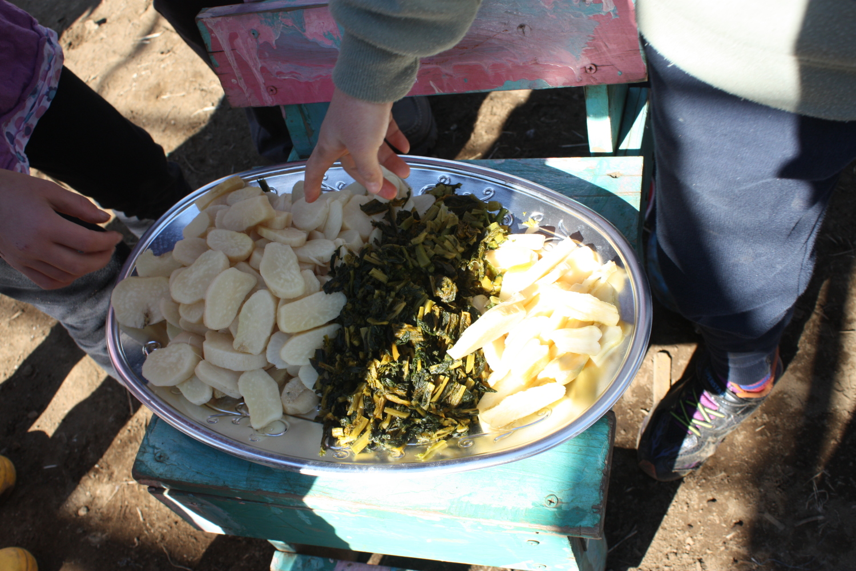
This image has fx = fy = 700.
the wooden plank at [404, 495] tip-to-tip length = 404 millimetres.
width of the dark shoe at [693, 423] = 85 millimetres.
estimated depth of the daikon radish slice at [522, 404] = 533 millimetres.
the wooden plank at [404, 495] depth from viewpoint = 601 millimetres.
the silver metal platter length = 432 millimetres.
